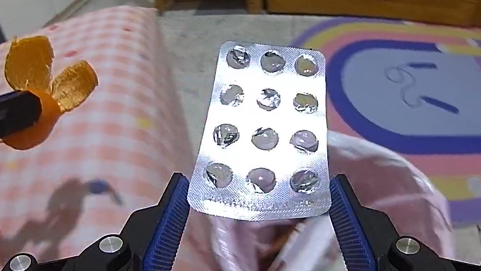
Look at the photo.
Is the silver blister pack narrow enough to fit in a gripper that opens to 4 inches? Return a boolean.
true
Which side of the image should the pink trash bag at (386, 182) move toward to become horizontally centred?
left
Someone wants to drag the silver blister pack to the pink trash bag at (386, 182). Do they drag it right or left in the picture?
right
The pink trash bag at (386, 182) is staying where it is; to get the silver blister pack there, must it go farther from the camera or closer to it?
farther
